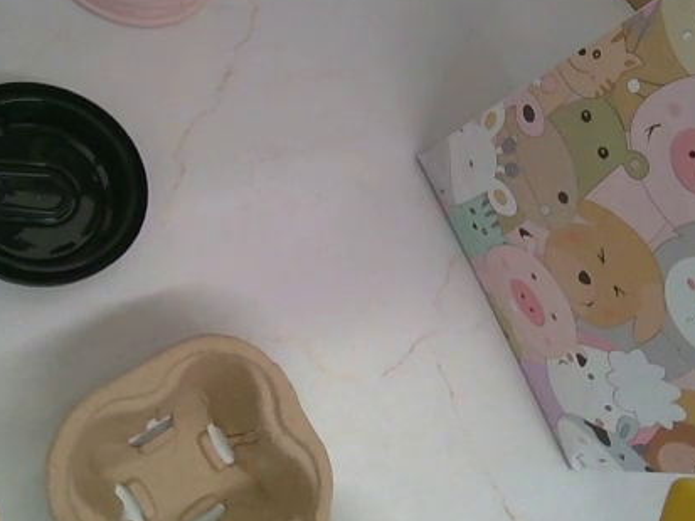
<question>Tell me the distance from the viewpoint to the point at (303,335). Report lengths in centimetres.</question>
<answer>33.7 centimetres or so.</answer>
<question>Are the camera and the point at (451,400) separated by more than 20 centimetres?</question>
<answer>yes</answer>
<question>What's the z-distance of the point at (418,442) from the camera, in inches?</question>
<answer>Its depth is about 13.9 inches.</answer>
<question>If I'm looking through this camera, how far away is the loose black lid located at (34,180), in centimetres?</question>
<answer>Its depth is about 28.5 centimetres.</answer>
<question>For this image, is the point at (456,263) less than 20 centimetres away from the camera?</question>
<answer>no</answer>
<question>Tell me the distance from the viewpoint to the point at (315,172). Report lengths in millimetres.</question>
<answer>Somewhere near 363 millimetres.</answer>
